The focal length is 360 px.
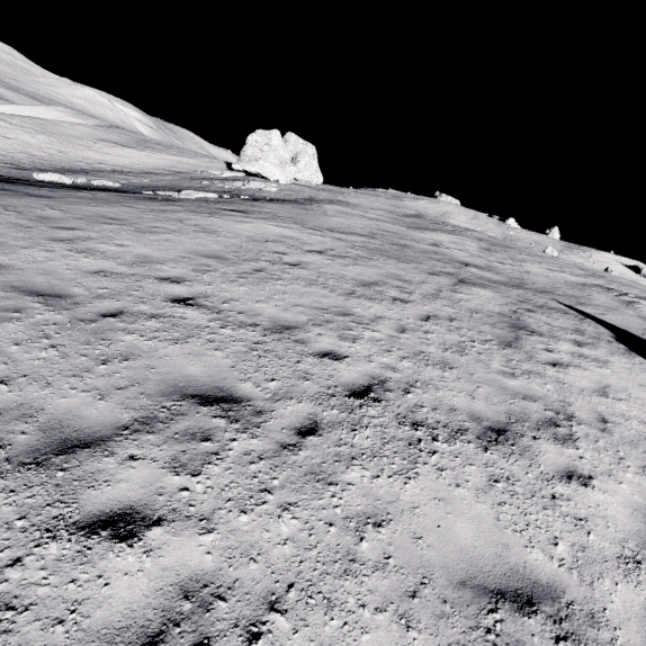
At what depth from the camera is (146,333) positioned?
6.02 m

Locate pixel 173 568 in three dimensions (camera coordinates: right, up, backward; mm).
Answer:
(-1259, -2075, -3013)

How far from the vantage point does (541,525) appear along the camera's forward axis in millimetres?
4395

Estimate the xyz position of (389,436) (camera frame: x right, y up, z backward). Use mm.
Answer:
(953, -1613, -5148)

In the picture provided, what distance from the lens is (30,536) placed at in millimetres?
2960

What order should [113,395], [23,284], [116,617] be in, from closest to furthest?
[116,617] → [113,395] → [23,284]

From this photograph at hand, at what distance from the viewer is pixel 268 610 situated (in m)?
2.92

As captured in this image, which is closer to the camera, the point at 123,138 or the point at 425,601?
the point at 425,601

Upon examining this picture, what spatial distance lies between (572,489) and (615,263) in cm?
9008

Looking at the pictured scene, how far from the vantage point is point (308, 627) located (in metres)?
2.89

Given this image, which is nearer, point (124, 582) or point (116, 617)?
point (116, 617)

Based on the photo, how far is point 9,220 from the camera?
9377 millimetres

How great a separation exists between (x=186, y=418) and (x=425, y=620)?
10.8 feet

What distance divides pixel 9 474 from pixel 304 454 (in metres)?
2.97

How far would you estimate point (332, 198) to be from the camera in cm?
3590

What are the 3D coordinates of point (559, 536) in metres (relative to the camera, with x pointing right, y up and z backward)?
(2.81, -2.53, -4.31)

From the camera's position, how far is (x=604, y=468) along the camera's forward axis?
563 centimetres

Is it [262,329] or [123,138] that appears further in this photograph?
[123,138]

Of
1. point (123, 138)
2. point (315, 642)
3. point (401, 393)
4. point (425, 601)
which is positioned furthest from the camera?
point (123, 138)

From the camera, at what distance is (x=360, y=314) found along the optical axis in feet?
28.3

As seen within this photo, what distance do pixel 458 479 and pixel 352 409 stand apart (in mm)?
1691

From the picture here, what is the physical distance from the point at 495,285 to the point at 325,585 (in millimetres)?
14253

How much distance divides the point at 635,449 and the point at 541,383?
6.01 feet
